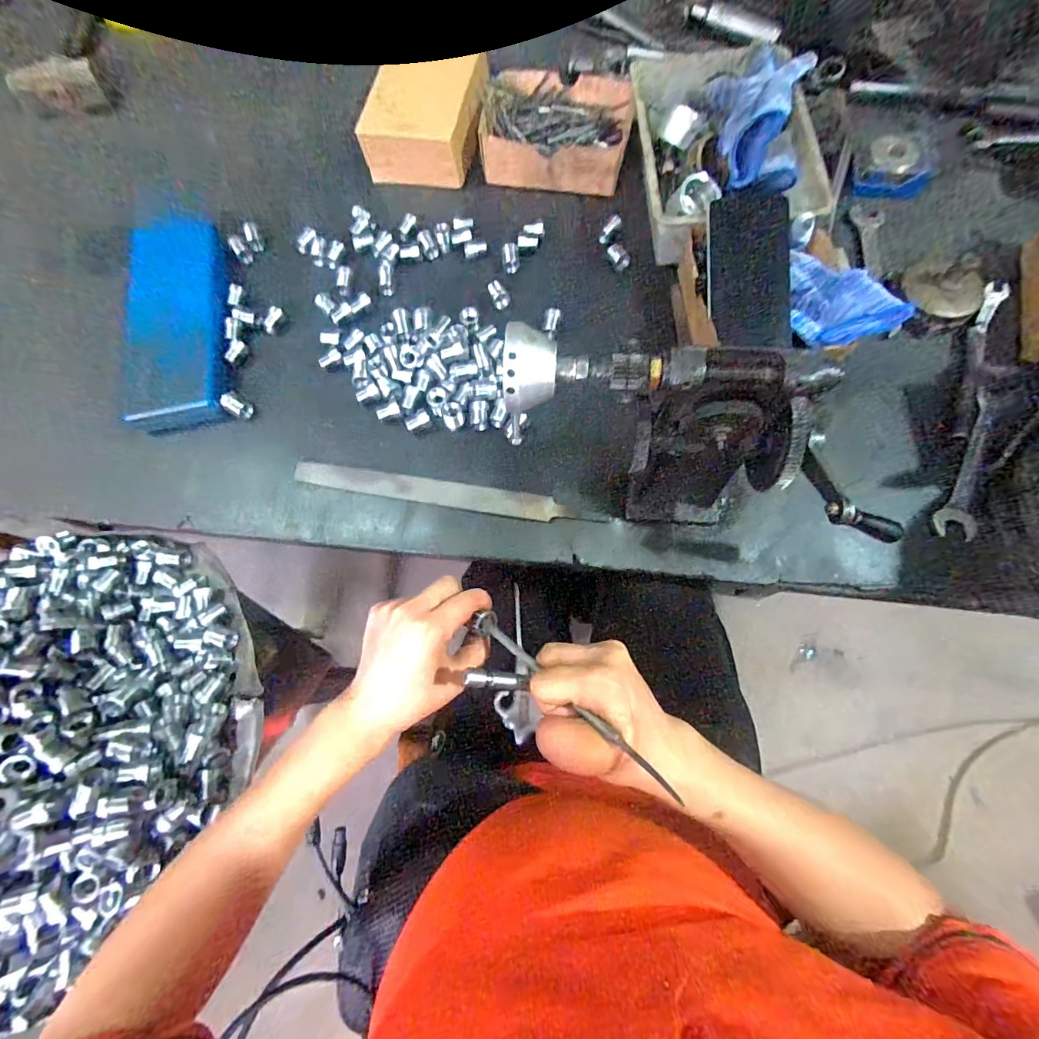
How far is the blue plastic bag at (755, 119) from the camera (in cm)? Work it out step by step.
Opposite edges: (797, 55), (732, 190)
Real size ≈ 15.0 cm
Size in the image = √((797 − 732)² + (190 − 55)²) = 150 px
Focal length ≈ 460 px
Depth = focal length × real size / size in the image = 460 × 15.0 / 150 = 46.0 cm
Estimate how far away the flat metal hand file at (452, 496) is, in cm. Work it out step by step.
Opposite edges: (295, 471), (574, 514)
Real size ≈ 26.6 cm
Size in the image = √((574 − 295)² + (514 − 471)²) = 282 px
Depth = focal length × real size / size in the image = 460 × 26.6 / 282 = 43.4 cm
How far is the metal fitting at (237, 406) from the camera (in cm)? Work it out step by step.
Opposite edges: (220, 396), (251, 417)
Real size ≈ 3.8 cm
Size in the image = √((251 − 220)² + (417 − 396)²) = 37 px
Depth = focal length × real size / size in the image = 460 × 3.8 / 37 = 47.2 cm
